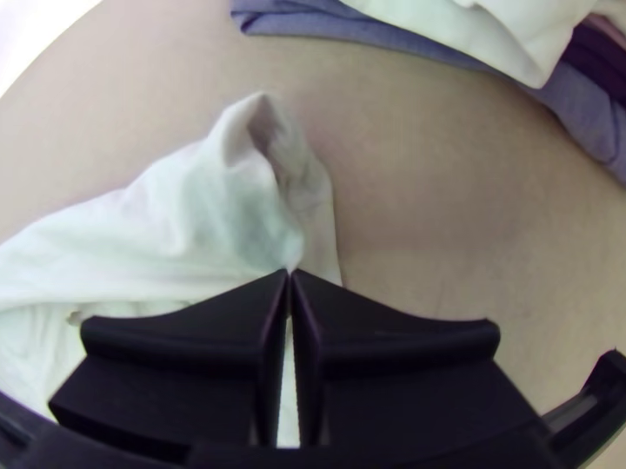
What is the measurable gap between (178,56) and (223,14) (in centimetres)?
4.2

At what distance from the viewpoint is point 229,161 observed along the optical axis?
0.351 feet

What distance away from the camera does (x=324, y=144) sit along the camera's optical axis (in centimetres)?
13.9

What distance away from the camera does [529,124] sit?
0.122 meters

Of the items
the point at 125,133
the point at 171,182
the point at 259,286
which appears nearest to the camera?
the point at 259,286

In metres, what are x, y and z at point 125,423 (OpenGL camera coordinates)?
(-0.023, -0.026, -0.027)

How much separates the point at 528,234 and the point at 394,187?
0.248 feet

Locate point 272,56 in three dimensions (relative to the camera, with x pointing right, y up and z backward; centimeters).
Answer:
(-2.2, 9.9, -14.5)

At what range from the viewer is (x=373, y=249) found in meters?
0.134

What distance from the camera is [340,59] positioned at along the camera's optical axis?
139 mm

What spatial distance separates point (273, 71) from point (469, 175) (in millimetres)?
116

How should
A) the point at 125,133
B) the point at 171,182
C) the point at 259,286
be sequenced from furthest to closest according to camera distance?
the point at 125,133
the point at 171,182
the point at 259,286

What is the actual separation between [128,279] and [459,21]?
0.200 m

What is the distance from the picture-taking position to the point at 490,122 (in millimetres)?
126

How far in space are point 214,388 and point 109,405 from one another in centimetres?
1.6

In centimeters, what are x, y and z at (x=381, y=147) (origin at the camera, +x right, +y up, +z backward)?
(3.3, 4.1, -13.5)

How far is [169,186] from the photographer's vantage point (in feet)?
0.378

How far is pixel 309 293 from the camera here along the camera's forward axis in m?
0.075

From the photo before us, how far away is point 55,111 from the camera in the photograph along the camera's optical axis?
0.579 ft

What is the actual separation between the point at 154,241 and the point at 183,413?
0.357 feet

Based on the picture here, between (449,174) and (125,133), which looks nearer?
(449,174)

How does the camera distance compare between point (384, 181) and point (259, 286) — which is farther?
point (384, 181)
